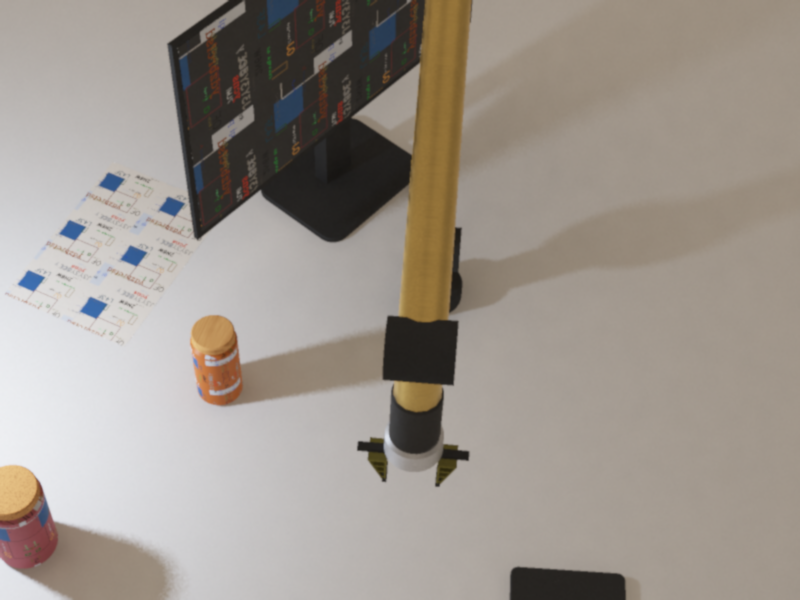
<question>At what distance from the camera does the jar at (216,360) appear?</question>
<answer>2.08 meters.</answer>
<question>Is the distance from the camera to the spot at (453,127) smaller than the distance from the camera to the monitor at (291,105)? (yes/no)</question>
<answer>yes</answer>
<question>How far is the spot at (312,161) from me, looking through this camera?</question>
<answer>Approximately 2.44 meters.</answer>
